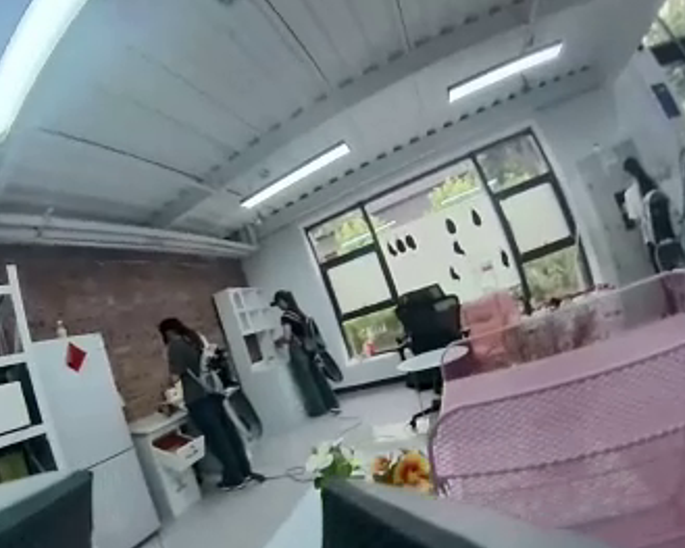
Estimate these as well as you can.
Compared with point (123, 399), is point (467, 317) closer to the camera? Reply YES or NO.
NO

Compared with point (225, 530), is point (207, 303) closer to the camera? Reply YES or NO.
NO

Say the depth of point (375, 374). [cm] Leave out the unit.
457

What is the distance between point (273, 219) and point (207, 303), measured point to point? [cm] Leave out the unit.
174

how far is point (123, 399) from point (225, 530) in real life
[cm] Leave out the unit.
151

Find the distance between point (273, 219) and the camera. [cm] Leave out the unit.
488

